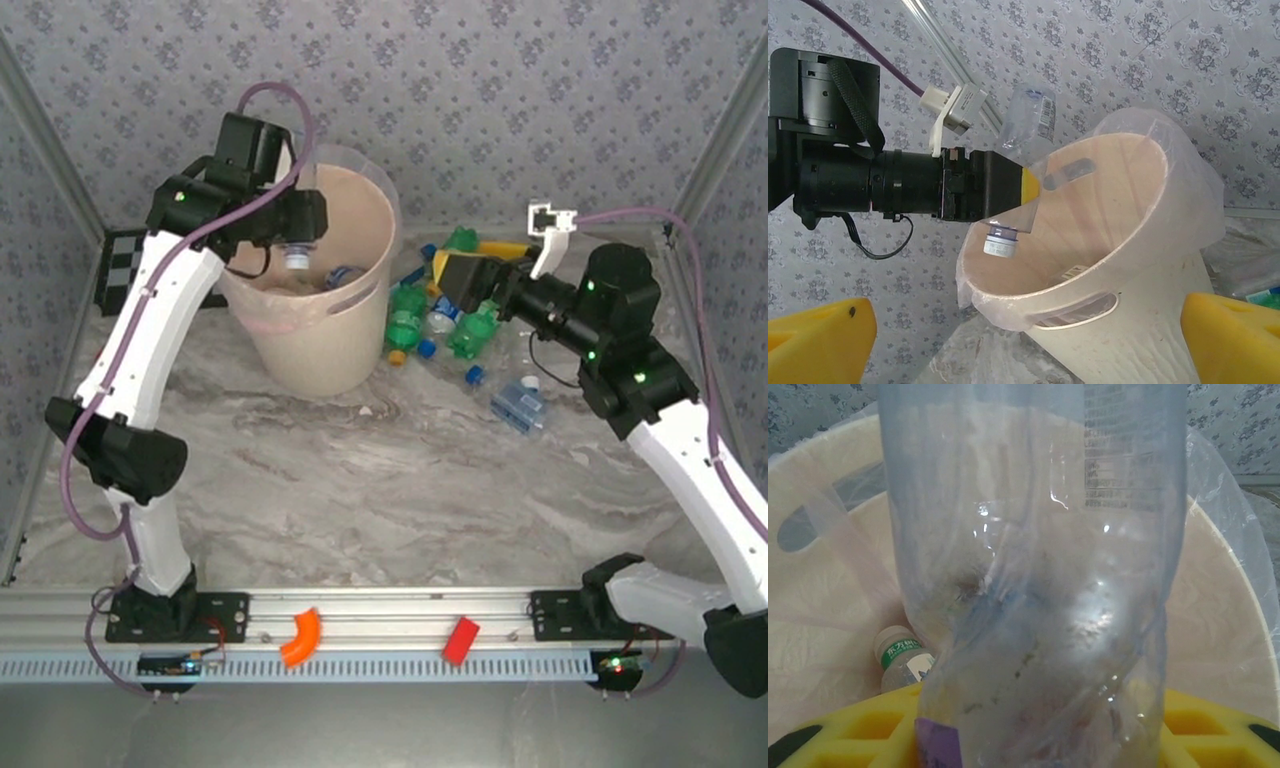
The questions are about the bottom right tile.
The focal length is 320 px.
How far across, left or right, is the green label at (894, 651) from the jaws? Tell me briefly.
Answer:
Close to 12.6 cm to the left.
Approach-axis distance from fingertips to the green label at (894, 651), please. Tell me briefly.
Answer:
16.0 cm in the pointing direction.
